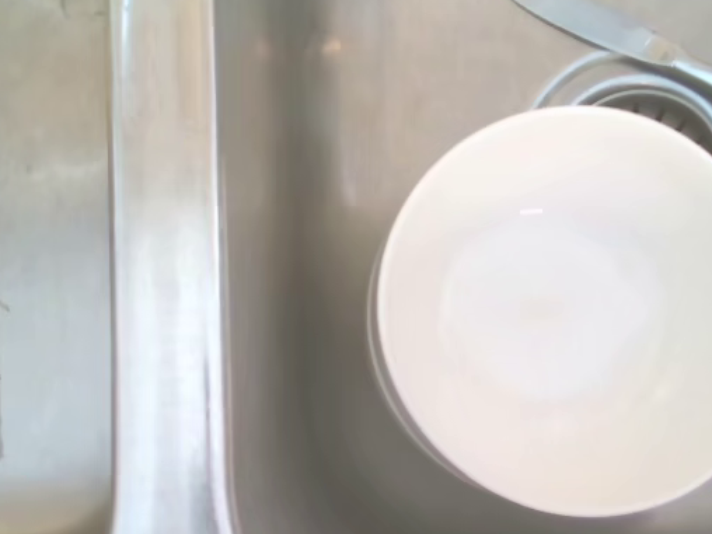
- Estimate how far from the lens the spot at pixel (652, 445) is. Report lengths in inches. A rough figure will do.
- 13 inches
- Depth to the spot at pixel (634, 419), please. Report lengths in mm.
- 339 millimetres
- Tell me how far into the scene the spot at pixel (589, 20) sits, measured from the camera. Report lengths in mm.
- 436 millimetres
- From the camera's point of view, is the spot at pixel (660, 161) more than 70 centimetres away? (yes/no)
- no
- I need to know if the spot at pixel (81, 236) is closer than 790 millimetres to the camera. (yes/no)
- yes
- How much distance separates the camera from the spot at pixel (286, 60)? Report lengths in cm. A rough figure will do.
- 42 centimetres
